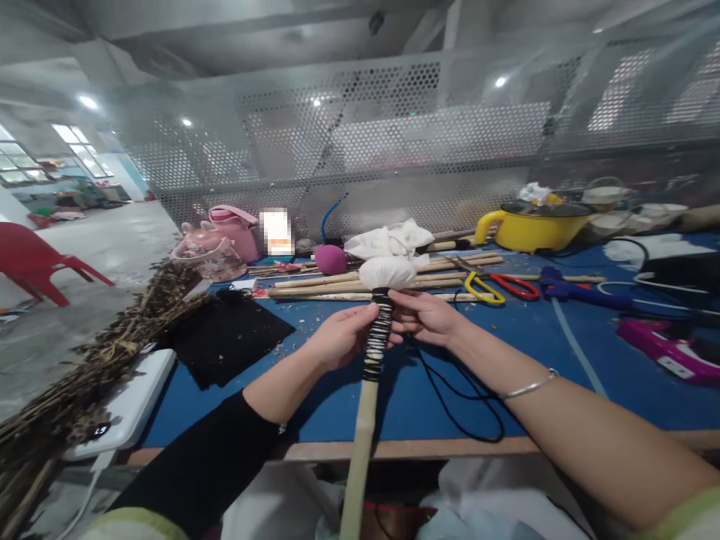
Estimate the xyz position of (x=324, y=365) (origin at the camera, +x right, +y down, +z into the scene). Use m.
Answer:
(-0.042, 0.143, 0.264)

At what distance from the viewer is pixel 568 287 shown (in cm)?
45.3

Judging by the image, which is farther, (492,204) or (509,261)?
(492,204)

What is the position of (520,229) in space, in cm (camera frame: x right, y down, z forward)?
(37.5, -12.9, 59.6)

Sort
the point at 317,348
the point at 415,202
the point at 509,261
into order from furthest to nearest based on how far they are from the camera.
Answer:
the point at 415,202 → the point at 509,261 → the point at 317,348

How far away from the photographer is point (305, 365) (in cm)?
24.8

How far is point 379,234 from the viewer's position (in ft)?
1.909

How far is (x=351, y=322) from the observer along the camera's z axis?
278mm

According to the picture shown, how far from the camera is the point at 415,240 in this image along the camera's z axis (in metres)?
0.581

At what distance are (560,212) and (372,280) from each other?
55.5 cm

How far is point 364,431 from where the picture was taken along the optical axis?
0.779 ft

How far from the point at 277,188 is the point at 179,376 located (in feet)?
1.834

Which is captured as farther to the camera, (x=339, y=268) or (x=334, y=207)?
(x=334, y=207)

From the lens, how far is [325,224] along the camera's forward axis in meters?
0.652

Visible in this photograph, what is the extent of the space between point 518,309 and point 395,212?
0.424m

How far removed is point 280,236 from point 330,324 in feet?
1.535

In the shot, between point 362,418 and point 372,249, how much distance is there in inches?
16.17

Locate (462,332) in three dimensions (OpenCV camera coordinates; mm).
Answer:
(117, 96, 286)

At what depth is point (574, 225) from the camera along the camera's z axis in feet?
1.886

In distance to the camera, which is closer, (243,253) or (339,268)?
(339,268)

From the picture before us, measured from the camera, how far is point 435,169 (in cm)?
58.6

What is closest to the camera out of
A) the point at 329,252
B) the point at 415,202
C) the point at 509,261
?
the point at 329,252

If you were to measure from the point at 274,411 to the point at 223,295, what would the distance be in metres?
0.351
